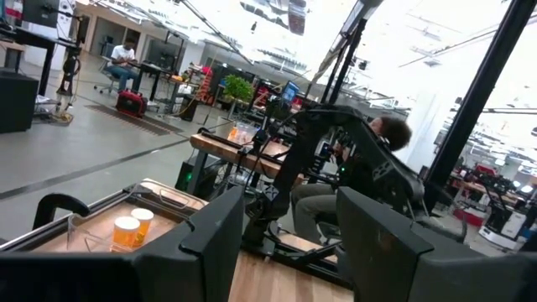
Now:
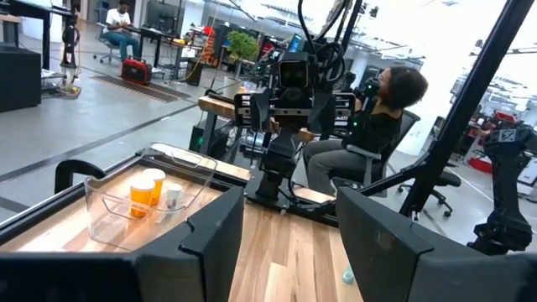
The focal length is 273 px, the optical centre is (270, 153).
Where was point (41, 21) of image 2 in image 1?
[45, 50]
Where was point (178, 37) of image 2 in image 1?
[176, 74]
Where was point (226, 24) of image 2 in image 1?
[224, 65]
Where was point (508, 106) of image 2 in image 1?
[488, 160]
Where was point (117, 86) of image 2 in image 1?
[111, 116]
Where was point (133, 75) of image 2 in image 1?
[128, 106]
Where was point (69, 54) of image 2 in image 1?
[67, 83]
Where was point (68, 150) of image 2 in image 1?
[50, 178]
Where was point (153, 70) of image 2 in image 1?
[148, 103]
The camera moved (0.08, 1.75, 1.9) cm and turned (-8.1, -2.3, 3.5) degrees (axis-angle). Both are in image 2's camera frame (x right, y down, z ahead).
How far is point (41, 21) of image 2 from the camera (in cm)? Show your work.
Match in image 1: (45, 50)
Lens distortion: small
Corrected for the turn = (45, 50) rotated by (8.1, 2.3, -3.5) degrees = (43, 22)
Disparity in x = 43 - 41 = 2 px, too small to triangulate
Depth by eye ≈ 350.3 cm
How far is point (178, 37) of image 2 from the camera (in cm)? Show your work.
Match in image 1: (176, 74)
Lens distortion: small
Corrected for the turn = (176, 74) rotated by (8.1, 2.3, -3.5) degrees = (178, 37)
Disparity in x = 178 - 178 = 0 px, too small to triangulate
Depth by eye ≈ 501.9 cm
